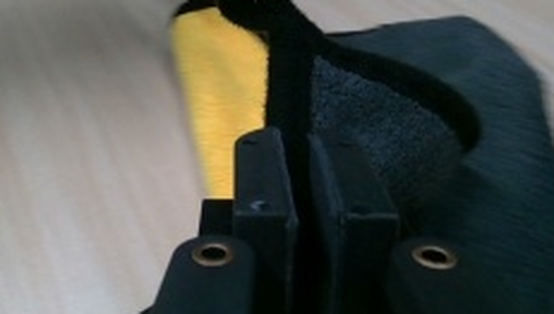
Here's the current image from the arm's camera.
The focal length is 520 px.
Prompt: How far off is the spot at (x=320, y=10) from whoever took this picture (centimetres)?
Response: 33

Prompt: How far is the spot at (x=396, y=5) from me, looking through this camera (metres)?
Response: 0.33

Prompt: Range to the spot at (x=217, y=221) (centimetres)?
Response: 9

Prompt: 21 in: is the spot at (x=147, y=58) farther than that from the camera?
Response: Nope.

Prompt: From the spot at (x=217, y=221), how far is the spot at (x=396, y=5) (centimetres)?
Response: 28

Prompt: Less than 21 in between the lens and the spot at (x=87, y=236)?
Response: Yep.

